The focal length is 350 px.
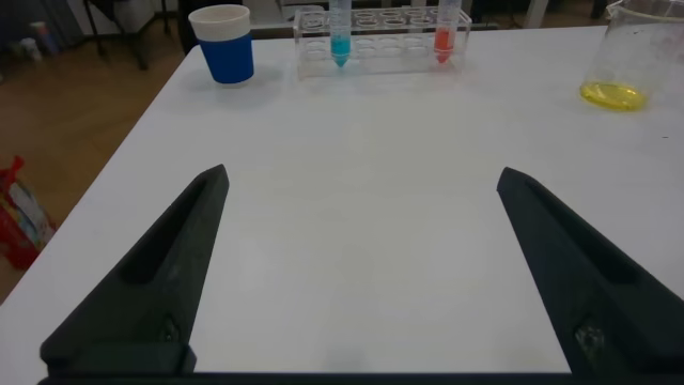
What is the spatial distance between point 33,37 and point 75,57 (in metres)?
0.332

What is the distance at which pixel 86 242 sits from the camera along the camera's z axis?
0.961 ft

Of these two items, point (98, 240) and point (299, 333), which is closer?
point (299, 333)

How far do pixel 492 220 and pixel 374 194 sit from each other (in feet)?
0.344

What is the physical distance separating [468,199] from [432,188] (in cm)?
3.4

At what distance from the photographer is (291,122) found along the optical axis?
418mm

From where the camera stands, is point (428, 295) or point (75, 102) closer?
point (428, 295)

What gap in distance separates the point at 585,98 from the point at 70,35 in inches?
131.89

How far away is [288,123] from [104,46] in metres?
2.968

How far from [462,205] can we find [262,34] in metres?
1.964

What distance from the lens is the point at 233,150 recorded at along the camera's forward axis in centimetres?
38.1

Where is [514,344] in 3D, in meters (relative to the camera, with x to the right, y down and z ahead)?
(0.115, 0.099, 0.221)

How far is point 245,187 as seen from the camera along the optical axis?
33.6 cm

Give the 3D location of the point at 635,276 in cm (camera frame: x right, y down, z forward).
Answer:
(8.0, 2.3, 9.2)

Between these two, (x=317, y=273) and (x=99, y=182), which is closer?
(x=317, y=273)

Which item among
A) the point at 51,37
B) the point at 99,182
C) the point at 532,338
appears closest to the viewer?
the point at 532,338

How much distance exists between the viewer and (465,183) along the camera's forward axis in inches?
13.08

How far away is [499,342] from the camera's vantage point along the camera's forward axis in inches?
8.76

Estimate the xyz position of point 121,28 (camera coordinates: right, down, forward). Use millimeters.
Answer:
(-1362, -1032, 2168)

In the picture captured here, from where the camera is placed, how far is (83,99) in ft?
6.574

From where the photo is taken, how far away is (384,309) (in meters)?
0.241

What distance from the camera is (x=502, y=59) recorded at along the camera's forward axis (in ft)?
1.749

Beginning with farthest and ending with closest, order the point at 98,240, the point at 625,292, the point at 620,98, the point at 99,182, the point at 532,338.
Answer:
the point at 620,98 → the point at 99,182 → the point at 98,240 → the point at 532,338 → the point at 625,292
